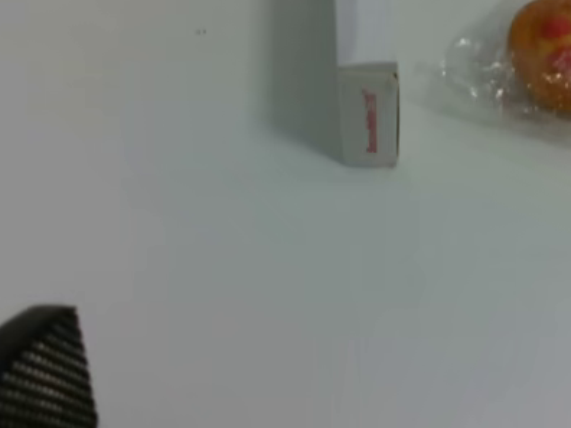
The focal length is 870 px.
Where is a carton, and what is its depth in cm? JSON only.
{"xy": [359, 6], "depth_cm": 41.5}
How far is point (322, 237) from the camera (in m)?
0.416
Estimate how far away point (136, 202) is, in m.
0.432
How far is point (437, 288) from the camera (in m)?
0.396
